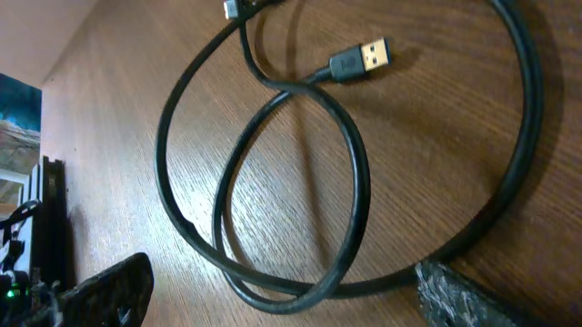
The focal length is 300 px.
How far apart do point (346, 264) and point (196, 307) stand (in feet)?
0.37

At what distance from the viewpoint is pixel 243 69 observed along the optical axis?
0.22 meters

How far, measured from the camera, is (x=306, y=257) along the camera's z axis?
5.54 inches

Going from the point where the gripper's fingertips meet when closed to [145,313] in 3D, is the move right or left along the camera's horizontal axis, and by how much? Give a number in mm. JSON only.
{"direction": "left", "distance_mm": 44}

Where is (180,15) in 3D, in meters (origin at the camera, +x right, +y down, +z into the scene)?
(-0.119, -0.163, 0.323)

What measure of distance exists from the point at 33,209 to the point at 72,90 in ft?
0.81

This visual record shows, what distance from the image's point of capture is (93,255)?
0.837ft

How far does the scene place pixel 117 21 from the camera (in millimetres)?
454

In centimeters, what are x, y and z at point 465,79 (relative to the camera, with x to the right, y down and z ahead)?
(7.7, -3.6, 12.7)

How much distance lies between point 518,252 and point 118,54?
0.47m

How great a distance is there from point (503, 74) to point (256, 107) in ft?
0.44

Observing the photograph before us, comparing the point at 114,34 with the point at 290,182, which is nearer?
the point at 290,182

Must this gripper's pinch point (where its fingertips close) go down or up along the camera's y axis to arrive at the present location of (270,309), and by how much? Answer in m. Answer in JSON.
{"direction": "down", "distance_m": 0.028}

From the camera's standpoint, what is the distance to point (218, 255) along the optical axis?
12.8cm

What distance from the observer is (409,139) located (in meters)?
0.13

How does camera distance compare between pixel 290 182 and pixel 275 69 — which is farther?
pixel 275 69

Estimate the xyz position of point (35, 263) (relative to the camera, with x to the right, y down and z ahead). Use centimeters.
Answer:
(-22.5, 9.0, 26.1)

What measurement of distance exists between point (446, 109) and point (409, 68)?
3.0 cm

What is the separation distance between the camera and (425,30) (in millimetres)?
147

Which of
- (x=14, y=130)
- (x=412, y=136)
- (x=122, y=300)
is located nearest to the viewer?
(x=122, y=300)

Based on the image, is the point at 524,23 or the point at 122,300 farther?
the point at 524,23

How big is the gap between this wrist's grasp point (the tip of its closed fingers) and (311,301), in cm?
2.2

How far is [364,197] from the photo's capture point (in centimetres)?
9.6

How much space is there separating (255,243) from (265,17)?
0.566ft

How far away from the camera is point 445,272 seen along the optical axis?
0.08 meters

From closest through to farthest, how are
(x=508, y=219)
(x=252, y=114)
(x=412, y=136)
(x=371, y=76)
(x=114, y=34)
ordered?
(x=508, y=219) < (x=412, y=136) < (x=371, y=76) < (x=252, y=114) < (x=114, y=34)

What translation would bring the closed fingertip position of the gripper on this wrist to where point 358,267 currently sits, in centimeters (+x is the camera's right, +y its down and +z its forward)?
(3.0, 1.0, 3.1)
